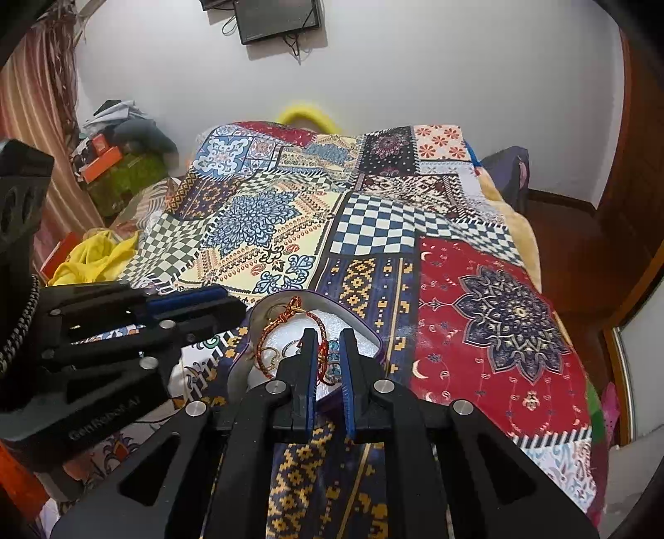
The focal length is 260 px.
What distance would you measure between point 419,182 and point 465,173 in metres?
0.115

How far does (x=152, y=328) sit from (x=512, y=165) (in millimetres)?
1384

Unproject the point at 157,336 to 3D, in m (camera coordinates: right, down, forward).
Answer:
(-0.069, 0.026, 0.088)

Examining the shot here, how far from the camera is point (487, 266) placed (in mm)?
209

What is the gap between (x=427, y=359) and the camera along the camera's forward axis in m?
0.157

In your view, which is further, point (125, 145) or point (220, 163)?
point (125, 145)

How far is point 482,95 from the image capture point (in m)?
0.860

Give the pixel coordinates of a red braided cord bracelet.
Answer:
(273, 327)

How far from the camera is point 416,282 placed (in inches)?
8.10

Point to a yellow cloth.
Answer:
(96, 257)

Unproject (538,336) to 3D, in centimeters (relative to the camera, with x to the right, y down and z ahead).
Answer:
(16.8, 4.8, 14.5)

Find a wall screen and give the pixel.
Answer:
(278, 18)

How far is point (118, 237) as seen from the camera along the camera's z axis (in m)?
0.763

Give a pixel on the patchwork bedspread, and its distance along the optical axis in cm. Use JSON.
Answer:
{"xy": [498, 299], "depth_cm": 17.6}

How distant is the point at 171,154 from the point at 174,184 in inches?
32.32

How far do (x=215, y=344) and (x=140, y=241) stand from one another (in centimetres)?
57.4

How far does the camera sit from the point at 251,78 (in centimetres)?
101.6

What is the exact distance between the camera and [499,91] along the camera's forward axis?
807mm

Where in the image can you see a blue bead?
(333, 346)

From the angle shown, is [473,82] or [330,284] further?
[473,82]

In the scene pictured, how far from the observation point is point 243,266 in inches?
10.34

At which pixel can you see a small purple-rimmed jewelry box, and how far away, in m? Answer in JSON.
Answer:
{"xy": [356, 321], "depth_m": 0.161}

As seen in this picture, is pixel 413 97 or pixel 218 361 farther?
pixel 413 97
